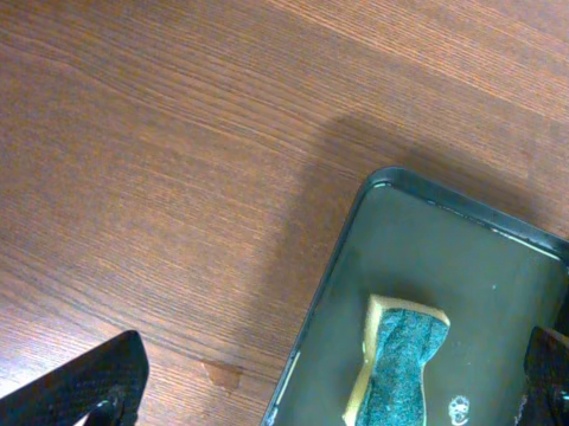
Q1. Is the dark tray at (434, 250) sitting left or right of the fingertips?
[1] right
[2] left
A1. 1

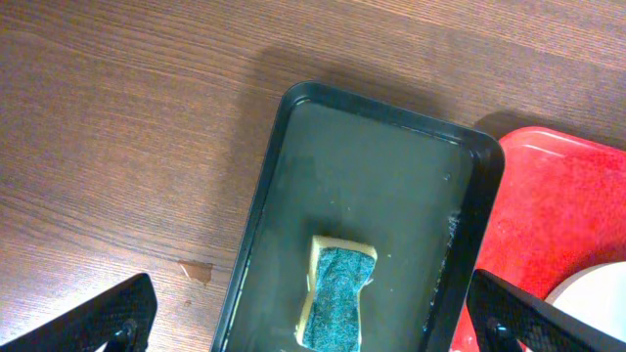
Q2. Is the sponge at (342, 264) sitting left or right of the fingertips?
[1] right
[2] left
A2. 1

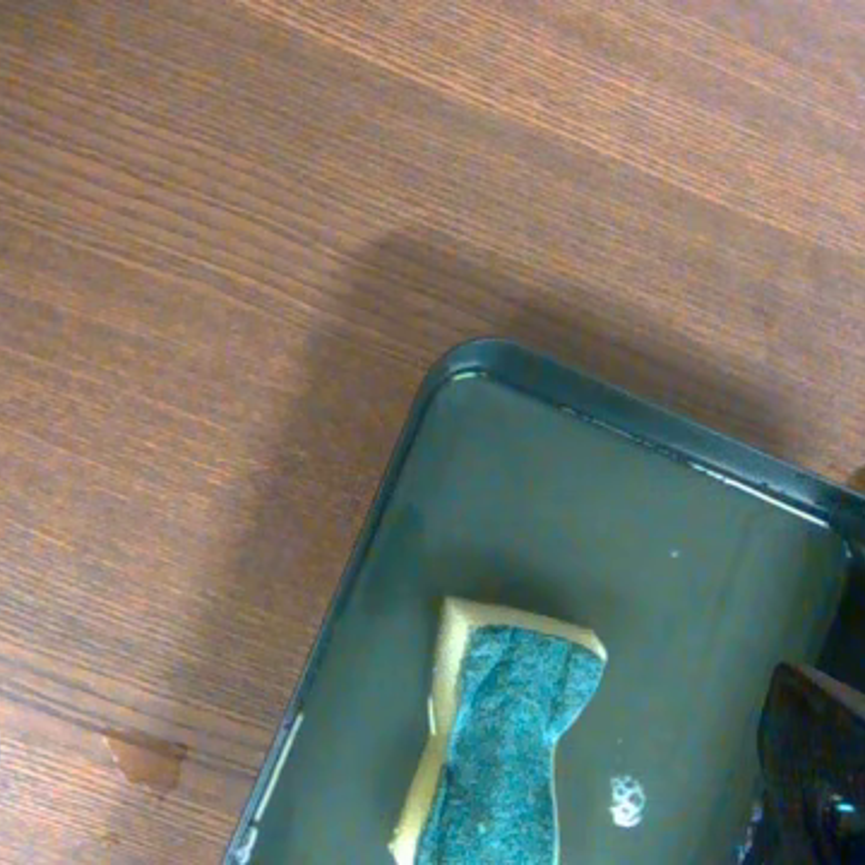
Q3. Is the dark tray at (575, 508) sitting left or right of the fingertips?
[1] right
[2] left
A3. 1

